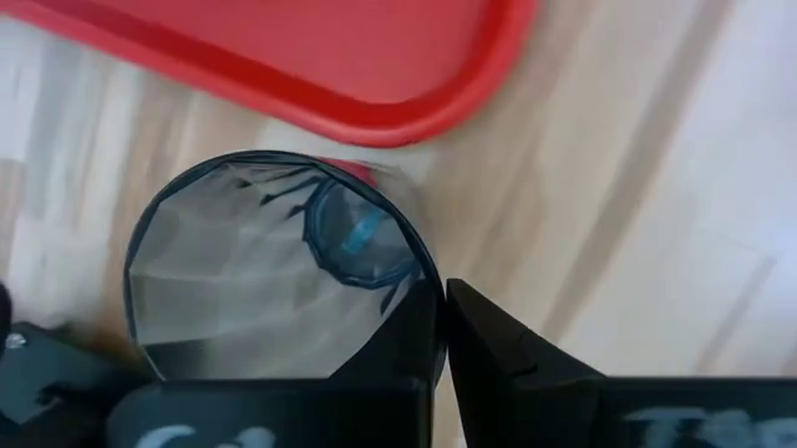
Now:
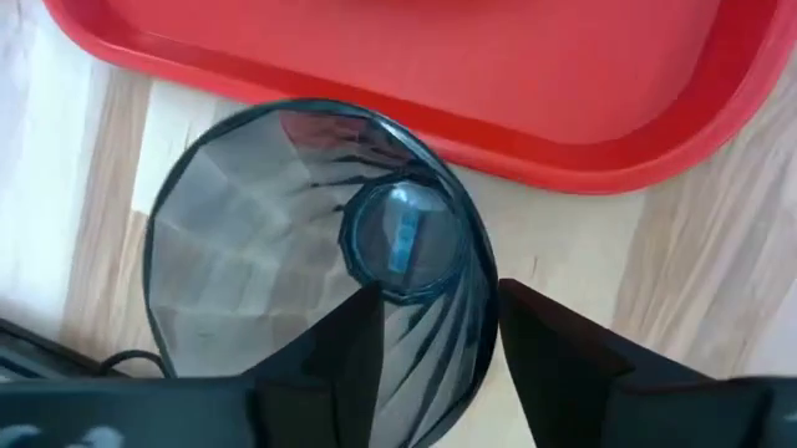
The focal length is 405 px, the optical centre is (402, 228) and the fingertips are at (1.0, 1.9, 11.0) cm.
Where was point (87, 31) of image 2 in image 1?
out of view
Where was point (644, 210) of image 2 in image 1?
[436, 156]
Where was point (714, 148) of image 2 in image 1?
[485, 102]
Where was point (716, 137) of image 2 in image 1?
[484, 94]
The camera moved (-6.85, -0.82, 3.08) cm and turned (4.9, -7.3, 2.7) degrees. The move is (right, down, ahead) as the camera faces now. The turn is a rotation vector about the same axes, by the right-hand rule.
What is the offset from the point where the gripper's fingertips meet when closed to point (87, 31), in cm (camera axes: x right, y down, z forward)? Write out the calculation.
Same point in image 1: out of view, so can't triangulate
Estimated depth ≈ 21.3 cm
Right of the camera ≈ -16.8 cm
Down from the camera ≈ -10.5 cm
From the fingertips = (right, down, depth) − fingertips = (-16.8, -10.5, 21.3) − (1.0, 1.9, 11.0) = (-17.8, -12.4, 10.3) cm
Would closing now pinch that exact spot? no
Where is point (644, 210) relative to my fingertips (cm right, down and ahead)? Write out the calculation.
Same point in image 1: (436, 156)
Lens distortion: small
Corrected for the turn = (436, 156) rotated by (-4.9, 7.3, -2.7) degrees = (485, 188)
Parallax in x = 485 − 644 = -159 px
Pixels from centre = 485 − 402 = 83 px
Depth = (focal length × move right − pixels from centre × move ahead) / parallax = (405 × (-6.85) − 83 × 3.08) / (-159) = (-2774.25 − 255.64) / (-159) = -3029.89 / (-159) = 19.1 cm
Right of the camera = (x − centre x) × depth / focal length = (644 − 402) × 19.1 / 405 = 11.4 cm
Down from the camera = (y − centre y) × depth / focal length = (210 − 228) × 19.1 / 405 = -0.8 cm
From the fingertips = (right, down, depth) − fingertips = (11.4, -0.8, 19.1) − (1.0, 1.9, 11.0) = (10.4, -2.7, 8.1) cm
Would closing now pinch that exact spot? no
